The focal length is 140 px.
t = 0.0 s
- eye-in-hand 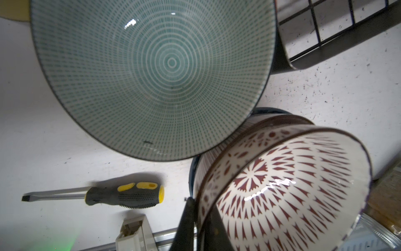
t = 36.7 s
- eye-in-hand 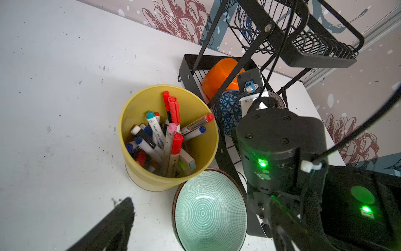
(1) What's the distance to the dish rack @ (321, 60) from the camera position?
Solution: 19.3cm
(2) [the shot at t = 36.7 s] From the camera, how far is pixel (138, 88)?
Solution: 34.9cm
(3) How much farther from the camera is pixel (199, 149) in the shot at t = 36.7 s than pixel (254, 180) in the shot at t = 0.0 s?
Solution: 8.3cm
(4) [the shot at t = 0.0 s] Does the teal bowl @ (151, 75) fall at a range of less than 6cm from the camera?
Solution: Nope
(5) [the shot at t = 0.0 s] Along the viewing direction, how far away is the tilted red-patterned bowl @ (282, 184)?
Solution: 13.4cm
